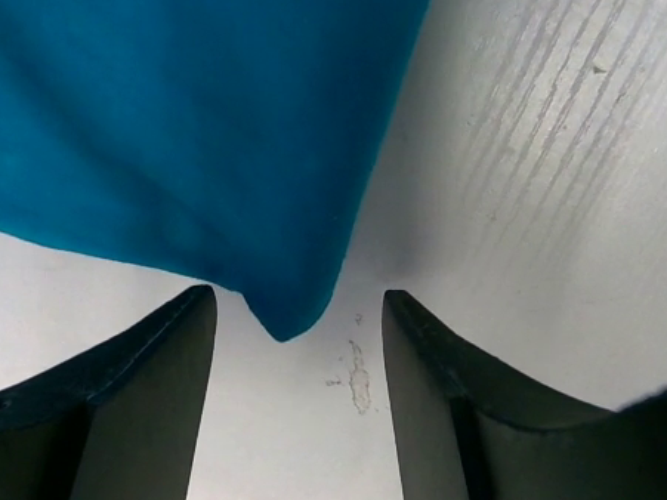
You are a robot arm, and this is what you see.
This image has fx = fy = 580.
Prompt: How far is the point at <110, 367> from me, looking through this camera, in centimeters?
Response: 9.1 cm

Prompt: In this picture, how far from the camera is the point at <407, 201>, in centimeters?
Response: 14.6 cm

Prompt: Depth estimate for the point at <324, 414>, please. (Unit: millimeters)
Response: 186 mm

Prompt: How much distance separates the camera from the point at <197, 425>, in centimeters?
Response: 13.7 cm

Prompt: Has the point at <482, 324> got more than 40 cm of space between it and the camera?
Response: no

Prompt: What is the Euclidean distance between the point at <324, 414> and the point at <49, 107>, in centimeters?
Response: 12.0 cm

